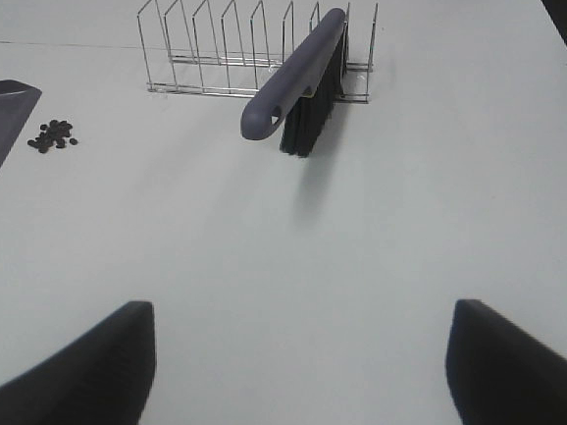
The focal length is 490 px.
Question: What is the separation between the fingertips and the brush handle seen at 297,77? No need to be exact. Tell me briefly.
Answer: Measured from the fingertips, the brush handle seen at 297,77 is 360 mm away.

